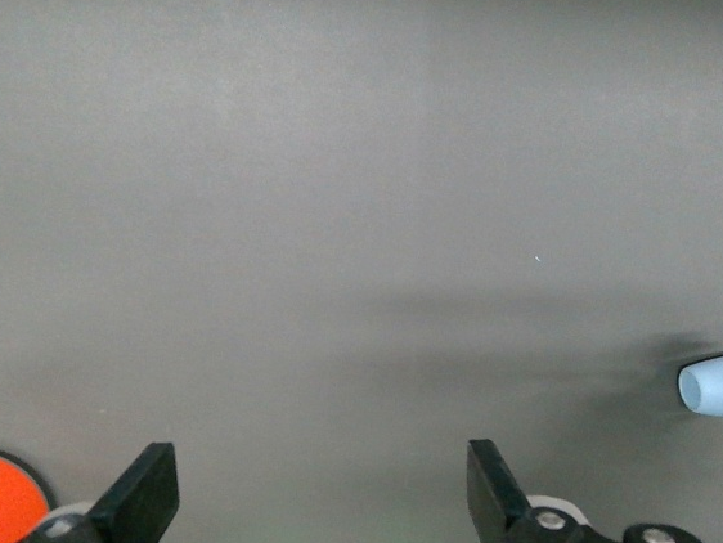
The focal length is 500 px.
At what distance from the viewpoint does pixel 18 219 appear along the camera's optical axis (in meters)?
0.545

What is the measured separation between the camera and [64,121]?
0.525m

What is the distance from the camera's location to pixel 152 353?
58.2 cm

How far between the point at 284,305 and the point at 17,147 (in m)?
0.333

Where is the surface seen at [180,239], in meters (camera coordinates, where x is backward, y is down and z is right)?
(-0.555, -0.035, -0.202)

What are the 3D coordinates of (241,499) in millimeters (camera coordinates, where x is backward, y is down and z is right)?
(-627, 293, -155)

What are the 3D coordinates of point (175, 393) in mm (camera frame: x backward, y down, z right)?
(-593, 147, -225)

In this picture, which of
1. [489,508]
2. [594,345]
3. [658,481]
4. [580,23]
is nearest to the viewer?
[489,508]

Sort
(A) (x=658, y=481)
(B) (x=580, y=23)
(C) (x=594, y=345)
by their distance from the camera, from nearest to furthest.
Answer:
(B) (x=580, y=23) → (C) (x=594, y=345) → (A) (x=658, y=481)

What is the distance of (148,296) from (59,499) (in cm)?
30.4

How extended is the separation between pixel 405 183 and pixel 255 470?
1.305ft

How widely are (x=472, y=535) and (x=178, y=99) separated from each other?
25.24 inches

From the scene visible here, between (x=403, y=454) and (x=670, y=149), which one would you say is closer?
(x=670, y=149)

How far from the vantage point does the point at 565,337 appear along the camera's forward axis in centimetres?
59.2

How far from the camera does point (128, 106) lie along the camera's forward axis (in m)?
0.524

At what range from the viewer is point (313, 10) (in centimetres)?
50.9

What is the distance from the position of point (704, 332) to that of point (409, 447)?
1.248 ft

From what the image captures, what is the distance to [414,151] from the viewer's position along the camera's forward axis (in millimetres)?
542

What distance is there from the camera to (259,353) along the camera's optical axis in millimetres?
585

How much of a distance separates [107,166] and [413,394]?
1.421 feet

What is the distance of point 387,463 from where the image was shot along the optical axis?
621 millimetres

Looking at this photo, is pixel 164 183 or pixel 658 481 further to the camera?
pixel 658 481

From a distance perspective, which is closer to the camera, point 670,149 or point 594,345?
point 670,149
